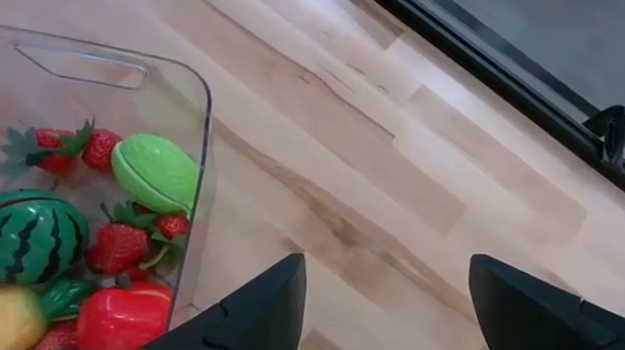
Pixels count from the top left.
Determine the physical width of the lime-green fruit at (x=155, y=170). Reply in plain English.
I'd estimate 6.3 cm.
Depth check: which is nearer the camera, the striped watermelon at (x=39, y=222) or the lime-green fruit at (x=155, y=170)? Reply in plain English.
The striped watermelon is nearer.
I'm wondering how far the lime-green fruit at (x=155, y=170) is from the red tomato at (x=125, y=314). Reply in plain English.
Around 10.0 cm.
